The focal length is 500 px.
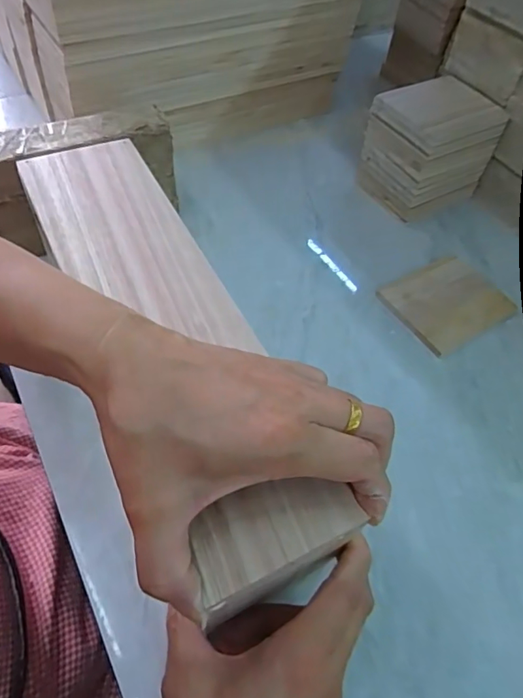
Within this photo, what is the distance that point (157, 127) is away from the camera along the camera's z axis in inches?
17.58

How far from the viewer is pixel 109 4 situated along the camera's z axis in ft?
1.432

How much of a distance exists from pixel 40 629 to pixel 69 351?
0.749 feet

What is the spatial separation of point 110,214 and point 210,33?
10.85 inches

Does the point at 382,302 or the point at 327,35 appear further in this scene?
the point at 327,35

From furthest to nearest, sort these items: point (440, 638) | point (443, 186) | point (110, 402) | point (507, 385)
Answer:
point (443, 186) > point (507, 385) > point (440, 638) > point (110, 402)

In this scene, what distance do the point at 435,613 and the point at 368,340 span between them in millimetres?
225

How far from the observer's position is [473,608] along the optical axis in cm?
32.9

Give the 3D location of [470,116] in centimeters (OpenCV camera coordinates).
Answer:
(20.8, -23.1, 50.1)

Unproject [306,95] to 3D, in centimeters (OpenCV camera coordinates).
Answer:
(5.7, -32.1, 63.8)

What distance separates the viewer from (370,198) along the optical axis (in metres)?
0.575

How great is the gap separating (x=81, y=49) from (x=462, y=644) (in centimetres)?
55.4

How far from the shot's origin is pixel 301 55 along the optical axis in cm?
58.3

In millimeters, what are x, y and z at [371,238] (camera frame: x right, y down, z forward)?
(117, -118, 533)

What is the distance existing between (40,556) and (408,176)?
0.482m

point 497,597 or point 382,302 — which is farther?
point 382,302

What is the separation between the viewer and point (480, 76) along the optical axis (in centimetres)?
53.4

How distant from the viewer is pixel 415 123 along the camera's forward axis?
485 millimetres

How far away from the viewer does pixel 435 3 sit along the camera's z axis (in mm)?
653

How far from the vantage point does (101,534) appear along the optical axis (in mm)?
331

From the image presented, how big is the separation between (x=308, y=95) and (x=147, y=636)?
61.5 cm

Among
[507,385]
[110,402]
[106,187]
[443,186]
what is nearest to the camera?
[110,402]

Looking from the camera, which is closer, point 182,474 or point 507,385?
point 182,474
